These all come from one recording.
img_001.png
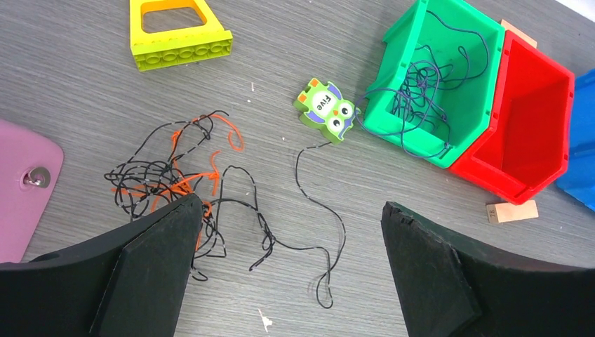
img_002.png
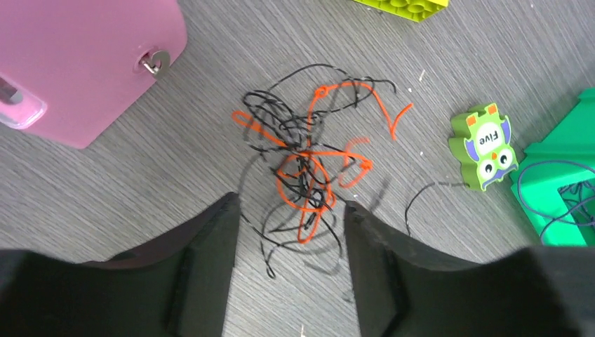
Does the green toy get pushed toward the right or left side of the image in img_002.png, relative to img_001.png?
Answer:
right
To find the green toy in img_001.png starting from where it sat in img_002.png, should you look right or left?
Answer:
left
